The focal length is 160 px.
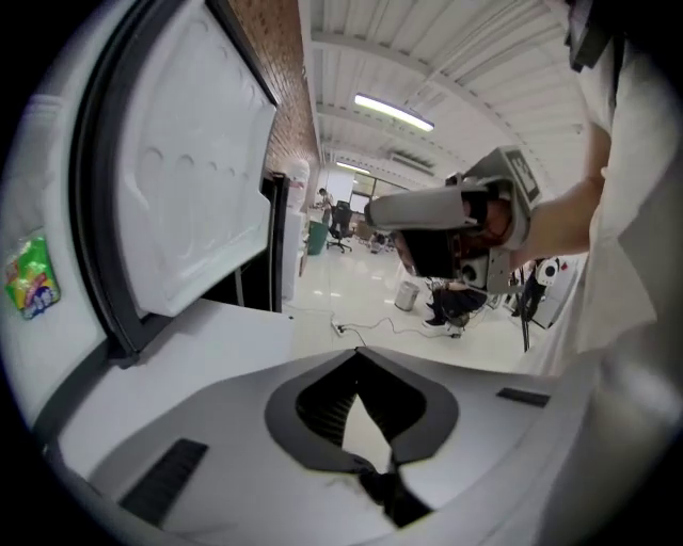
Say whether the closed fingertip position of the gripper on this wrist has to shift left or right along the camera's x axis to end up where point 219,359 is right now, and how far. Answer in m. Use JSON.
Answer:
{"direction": "left", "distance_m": 0.197}

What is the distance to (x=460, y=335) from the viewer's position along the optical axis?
5.102 ft

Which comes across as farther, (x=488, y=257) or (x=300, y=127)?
(x=300, y=127)

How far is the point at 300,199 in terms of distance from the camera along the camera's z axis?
131.2 cm

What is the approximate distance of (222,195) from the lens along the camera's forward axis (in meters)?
0.245

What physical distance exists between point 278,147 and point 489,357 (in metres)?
3.095

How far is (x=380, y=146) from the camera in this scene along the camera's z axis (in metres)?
3.355

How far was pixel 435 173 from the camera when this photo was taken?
3791 millimetres

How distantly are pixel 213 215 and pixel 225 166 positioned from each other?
0.097 metres

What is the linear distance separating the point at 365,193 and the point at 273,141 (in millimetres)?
3378

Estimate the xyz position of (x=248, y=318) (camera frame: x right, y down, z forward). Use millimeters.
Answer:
(-196, 96, 263)

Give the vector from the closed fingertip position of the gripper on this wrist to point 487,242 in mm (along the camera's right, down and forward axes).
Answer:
(119, -77, 15)

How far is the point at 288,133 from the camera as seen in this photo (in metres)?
1.429

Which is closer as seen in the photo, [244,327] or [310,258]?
[244,327]

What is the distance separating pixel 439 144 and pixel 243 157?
12.510 ft

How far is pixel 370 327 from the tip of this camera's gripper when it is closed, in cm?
143.2

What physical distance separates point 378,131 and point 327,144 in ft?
4.978

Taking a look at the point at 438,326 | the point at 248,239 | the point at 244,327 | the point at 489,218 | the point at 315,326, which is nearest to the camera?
the point at 489,218

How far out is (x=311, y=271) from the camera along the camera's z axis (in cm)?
225.4

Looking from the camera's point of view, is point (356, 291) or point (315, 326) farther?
point (356, 291)

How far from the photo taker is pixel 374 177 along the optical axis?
4.085 meters

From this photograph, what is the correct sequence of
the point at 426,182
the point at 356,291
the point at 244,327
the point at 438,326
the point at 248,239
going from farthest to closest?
1. the point at 426,182
2. the point at 356,291
3. the point at 438,326
4. the point at 248,239
5. the point at 244,327

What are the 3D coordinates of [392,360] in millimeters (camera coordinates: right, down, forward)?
(24, 57, 87)

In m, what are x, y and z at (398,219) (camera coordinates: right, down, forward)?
(0.033, -0.035, 0.111)

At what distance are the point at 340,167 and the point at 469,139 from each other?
3.099 meters

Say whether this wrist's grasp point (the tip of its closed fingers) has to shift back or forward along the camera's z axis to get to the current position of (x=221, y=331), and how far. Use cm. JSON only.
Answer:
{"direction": "forward", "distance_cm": 10.5}

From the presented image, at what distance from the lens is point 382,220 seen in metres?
0.115
